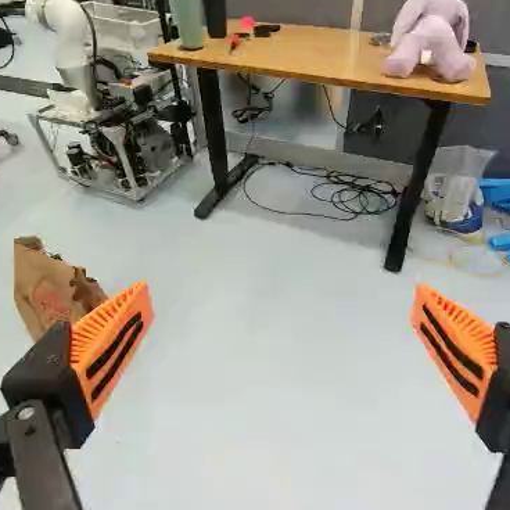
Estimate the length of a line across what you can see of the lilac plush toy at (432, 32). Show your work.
True size ≈ 21.1 cm
Opposite edges: (392, 28), (468, 36)
Size in the image = sqrt((468 - 392)^2 + (36 - 28)^2) = 76 px
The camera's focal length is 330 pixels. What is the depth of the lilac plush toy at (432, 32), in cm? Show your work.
Depth = focal length * true size / size in the image = 330 * 21.1 / 76 = 91.6 cm
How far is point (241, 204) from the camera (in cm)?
162.0
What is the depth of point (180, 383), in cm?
97.5
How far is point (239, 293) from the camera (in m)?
1.225
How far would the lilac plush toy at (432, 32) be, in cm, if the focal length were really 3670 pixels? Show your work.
Depth = focal length * true size / size in the image = 3670 * 21.1 / 76 = 1018.9 cm
